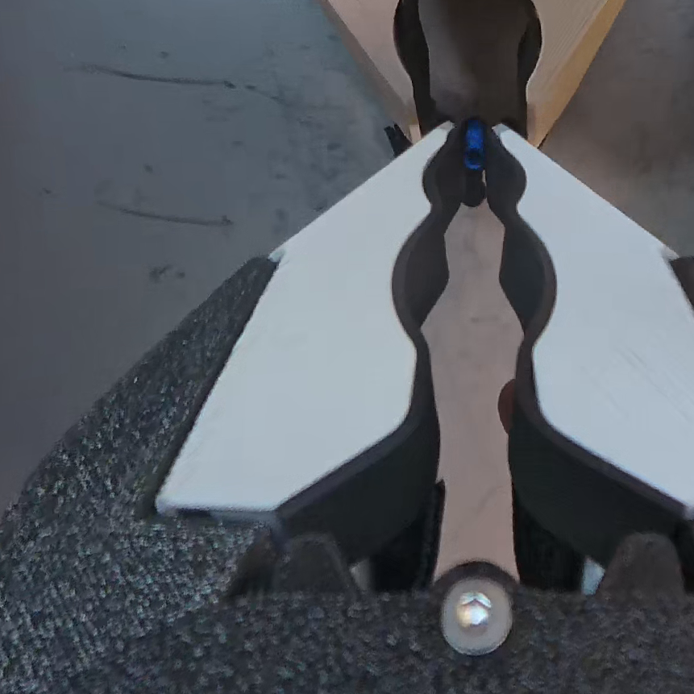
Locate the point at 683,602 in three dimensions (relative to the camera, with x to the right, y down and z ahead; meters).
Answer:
(0.027, 0.020, 0.054)

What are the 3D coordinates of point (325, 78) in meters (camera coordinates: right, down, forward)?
(-0.007, -0.072, 0.167)

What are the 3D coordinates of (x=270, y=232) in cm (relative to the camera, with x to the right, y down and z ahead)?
(-2.0, -3.3, 18.1)

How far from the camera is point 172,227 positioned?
0.19 metres

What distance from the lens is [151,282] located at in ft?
0.63

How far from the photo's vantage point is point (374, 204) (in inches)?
4.15

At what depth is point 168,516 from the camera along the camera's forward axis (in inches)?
2.87

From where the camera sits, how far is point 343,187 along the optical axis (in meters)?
0.17

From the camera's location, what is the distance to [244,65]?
0.560 feet

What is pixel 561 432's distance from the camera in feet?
0.23

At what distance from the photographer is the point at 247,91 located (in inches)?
6.78

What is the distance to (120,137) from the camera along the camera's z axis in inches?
7.22
